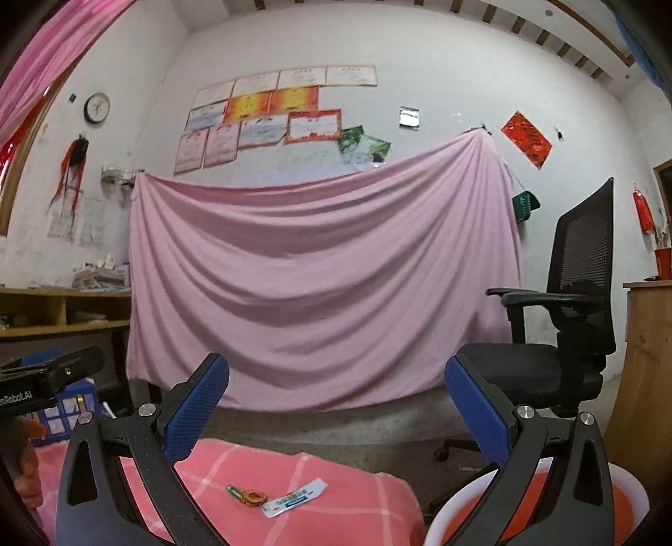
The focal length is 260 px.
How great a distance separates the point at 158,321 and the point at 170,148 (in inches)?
39.70

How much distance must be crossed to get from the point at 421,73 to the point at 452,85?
195mm

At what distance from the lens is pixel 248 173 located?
43.71 inches

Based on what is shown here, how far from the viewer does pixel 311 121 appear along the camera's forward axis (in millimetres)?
1113

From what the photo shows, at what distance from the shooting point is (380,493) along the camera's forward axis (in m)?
0.218

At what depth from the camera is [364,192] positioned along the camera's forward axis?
1.017m

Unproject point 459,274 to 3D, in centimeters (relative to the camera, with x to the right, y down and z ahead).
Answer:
(51.4, -2.4, 96.8)

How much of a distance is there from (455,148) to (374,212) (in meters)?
0.554

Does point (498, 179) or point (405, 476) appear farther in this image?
point (498, 179)

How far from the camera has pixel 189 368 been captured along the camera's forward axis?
953mm

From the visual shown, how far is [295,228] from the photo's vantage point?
101.5 centimetres

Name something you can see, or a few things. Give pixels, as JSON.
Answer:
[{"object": "bucket", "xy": [630, 492]}]

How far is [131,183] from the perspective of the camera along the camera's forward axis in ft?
3.656

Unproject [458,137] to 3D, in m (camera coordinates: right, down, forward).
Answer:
(0.622, -0.715, 1.042)

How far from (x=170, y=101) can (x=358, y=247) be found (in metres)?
1.671

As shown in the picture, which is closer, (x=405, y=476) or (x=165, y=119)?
(x=405, y=476)

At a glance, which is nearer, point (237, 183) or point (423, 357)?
point (423, 357)

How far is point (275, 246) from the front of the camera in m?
1.032
